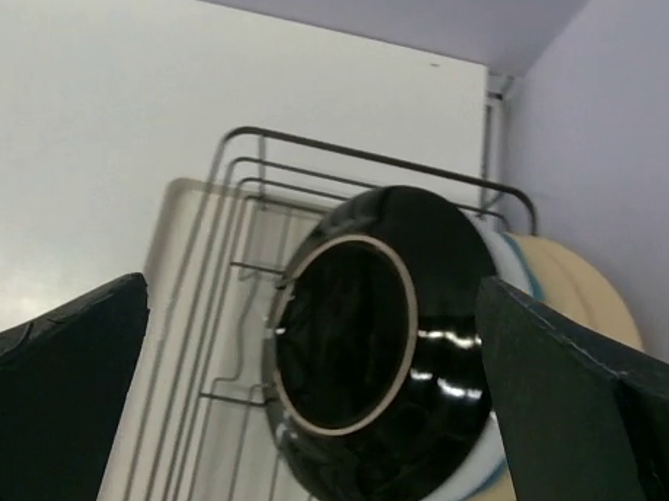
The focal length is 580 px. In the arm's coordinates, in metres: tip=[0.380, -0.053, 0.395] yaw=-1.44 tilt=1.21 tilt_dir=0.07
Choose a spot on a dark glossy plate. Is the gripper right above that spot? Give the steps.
Dark glossy plate: at (378, 395)
Going straight down, the gripper lands at: (262, 372)
Gap right in the picture ~ 0.065 m
Gap up in the picture ~ -0.020 m
Picture right, in the arm's axes = (cos(yaw), sin(yaw)) = (cos(-1.44), sin(-1.44)) = (0.130, -0.991)
Picture up, in the arm's axes = (-sin(yaw), cos(yaw)) = (0.991, 0.130)
Move = gap right * picture right + gap up * picture up = 0.065 * (0.130, -0.991) + (-0.020) * (0.991, 0.130) = (-0.011, -0.067) m
New position = tip + move = (0.380, -0.053) + (-0.011, -0.067) = (0.369, -0.120) m
Length of the move = sqrt((-0.011)**2 + (-0.067)**2) = 0.068 m
Lined up (within 0.02 m)? 0.068 >= 0.02, so no
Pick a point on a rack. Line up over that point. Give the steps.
Rack: at (209, 495)
Going straight down, the gripper lands at: (262, 372)
Gap right in the picture ~ -0.037 m
Gap up in the picture ~ -0.092 m
Picture right, in the arm's axes = (cos(yaw), sin(yaw)) = (cos(-1.44), sin(-1.44)) = (0.130, -0.991)
Picture up, in the arm's axes = (-sin(yaw), cos(yaw)) = (0.991, 0.130)
Move = gap right * picture right + gap up * picture up = -0.037 * (0.130, -0.991) + (-0.092) * (0.991, 0.130) = (-0.096, 0.025) m
New position = tip + move = (0.380, -0.053) + (-0.096, 0.025) = (0.284, -0.028) m
Length of the move = sqrt((-0.096)**2 + 0.025**2) = 0.099 m
Lined up before moving (within 0.02 m)? 0.099 >= 0.02, so no
